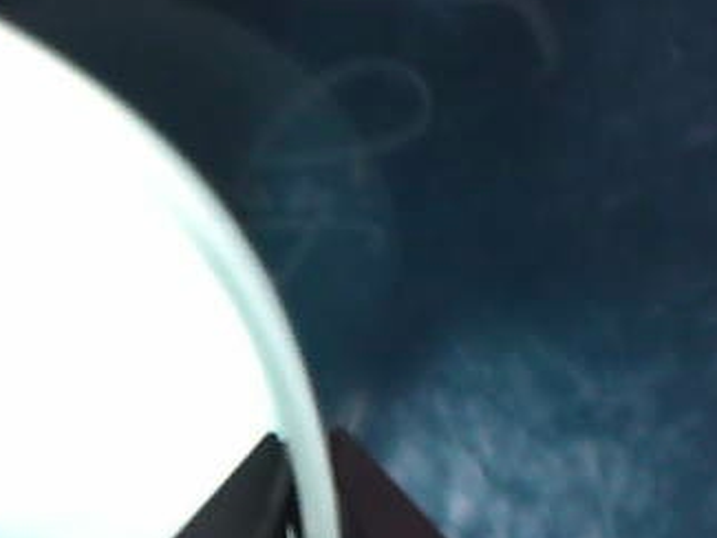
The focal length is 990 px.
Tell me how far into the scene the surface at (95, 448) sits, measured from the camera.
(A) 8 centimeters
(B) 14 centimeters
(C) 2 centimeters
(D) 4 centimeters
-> (B)
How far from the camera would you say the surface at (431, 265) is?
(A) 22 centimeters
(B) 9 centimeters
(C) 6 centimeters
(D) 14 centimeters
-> (D)
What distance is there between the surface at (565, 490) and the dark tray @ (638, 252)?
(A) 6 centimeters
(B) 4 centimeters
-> (B)
